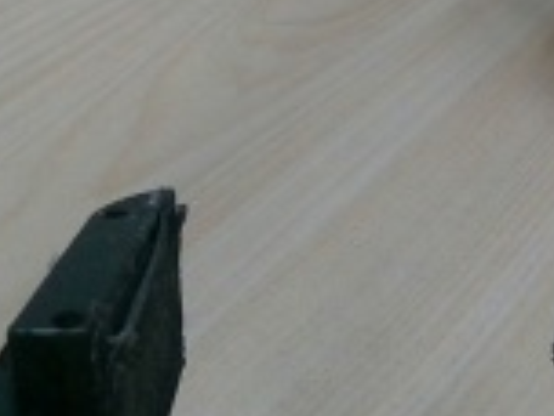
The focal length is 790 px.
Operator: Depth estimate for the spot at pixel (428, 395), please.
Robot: around 18.1 cm
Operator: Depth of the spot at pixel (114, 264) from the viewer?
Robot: around 8.3 cm
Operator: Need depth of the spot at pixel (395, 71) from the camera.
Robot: around 25.1 cm
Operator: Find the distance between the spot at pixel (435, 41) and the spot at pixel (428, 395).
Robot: around 12.8 cm
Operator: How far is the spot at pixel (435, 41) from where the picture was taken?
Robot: around 26.1 cm
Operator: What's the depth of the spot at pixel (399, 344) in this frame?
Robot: around 19.0 cm
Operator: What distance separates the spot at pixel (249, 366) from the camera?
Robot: around 18.6 cm
